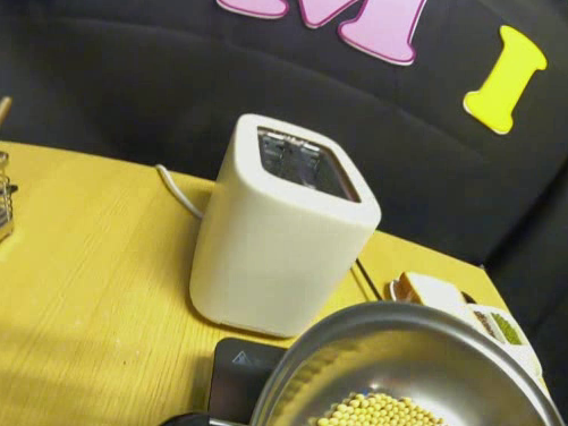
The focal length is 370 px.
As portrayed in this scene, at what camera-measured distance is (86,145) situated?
1.976ft

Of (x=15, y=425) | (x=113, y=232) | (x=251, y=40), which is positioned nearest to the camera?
(x=15, y=425)

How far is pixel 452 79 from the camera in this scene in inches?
24.74

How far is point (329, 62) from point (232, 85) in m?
0.174

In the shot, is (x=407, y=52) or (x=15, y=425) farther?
(x=407, y=52)

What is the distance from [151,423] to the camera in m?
0.204

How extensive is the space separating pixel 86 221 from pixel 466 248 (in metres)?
0.881

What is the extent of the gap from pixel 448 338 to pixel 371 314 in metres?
0.080

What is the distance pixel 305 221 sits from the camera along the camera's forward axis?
0.855 feet

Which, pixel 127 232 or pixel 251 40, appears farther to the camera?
pixel 251 40

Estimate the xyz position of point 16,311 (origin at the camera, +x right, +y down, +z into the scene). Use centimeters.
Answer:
(-23.0, 8.8, 24.0)

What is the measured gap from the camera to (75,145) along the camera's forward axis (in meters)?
0.597

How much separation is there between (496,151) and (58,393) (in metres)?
0.907

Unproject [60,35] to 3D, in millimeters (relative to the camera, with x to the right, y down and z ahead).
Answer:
(-351, -382, 479)

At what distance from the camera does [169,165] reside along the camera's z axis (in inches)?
25.87

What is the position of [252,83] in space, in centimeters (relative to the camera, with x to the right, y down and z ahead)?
(-4.3, -25.9, 59.7)

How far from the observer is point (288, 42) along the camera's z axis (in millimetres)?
565

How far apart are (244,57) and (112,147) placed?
30.2 cm

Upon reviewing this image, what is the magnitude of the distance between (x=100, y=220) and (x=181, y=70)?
13.29 inches

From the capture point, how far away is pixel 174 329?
0.298 m

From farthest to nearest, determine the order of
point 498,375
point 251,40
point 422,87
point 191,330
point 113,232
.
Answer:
point 422,87 > point 251,40 > point 113,232 > point 191,330 > point 498,375

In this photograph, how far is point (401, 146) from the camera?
0.695m

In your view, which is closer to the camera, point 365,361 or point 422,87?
point 365,361
